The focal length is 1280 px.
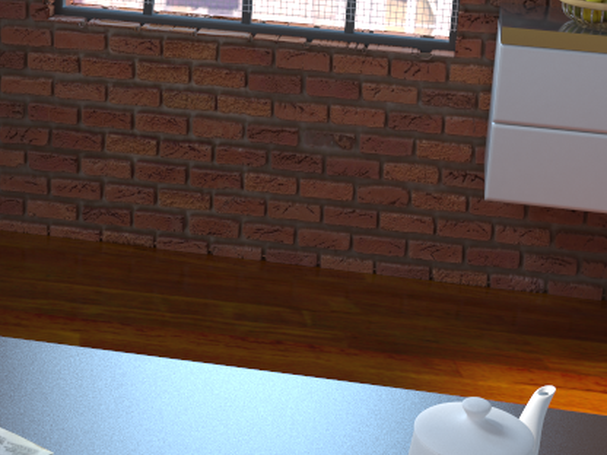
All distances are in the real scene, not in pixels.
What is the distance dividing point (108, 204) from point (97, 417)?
109 inches

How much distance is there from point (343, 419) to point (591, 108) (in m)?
2.21

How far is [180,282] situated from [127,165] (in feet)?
1.36

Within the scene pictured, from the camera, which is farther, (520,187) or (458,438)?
(520,187)

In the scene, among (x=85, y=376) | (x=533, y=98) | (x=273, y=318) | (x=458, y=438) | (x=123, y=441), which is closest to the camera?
(x=458, y=438)

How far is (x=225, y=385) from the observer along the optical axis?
4.46ft

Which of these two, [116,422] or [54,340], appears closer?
[116,422]

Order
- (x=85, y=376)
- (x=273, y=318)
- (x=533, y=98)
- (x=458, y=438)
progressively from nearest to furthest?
(x=458, y=438) < (x=85, y=376) < (x=533, y=98) < (x=273, y=318)

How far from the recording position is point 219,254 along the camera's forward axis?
3999 millimetres

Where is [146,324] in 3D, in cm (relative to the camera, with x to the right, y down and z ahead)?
(-42, 26, 353)

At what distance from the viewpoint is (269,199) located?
12.9 ft

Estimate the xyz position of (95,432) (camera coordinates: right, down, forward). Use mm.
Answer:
(-198, 193, 1257)

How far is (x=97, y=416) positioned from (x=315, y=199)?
265 cm

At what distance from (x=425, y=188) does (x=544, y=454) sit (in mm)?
2594

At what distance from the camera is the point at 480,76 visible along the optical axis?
12.1ft

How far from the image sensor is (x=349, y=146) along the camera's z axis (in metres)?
3.82

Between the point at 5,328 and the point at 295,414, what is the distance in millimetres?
2271

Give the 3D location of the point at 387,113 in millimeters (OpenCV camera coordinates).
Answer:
(247, -338, 3784)

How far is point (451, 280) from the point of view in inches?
155

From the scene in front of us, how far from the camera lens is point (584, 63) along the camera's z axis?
3305mm

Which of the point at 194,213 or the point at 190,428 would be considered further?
the point at 194,213

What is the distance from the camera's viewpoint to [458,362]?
3453 mm

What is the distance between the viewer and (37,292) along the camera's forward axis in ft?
12.0
